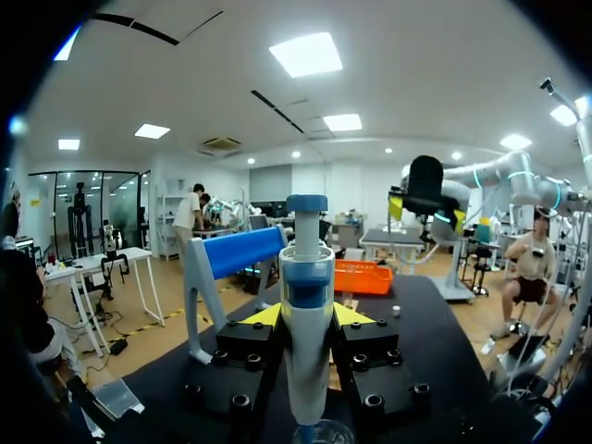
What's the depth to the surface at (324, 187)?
5.57 m
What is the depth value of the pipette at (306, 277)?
0.10 m
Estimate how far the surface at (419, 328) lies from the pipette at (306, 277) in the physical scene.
0.52 m
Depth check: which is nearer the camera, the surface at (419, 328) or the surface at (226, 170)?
the surface at (419, 328)
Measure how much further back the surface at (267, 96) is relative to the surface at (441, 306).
1.63 m
